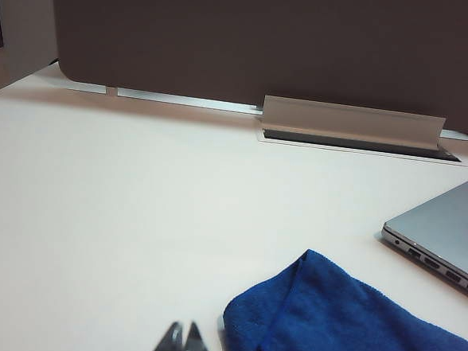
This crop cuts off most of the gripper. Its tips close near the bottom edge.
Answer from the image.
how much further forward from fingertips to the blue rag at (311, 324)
Roughly 13.5 cm ahead of the tips.
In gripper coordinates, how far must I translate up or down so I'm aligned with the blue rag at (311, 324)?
Shift 15.0 cm down.
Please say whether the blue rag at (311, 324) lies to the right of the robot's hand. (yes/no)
yes
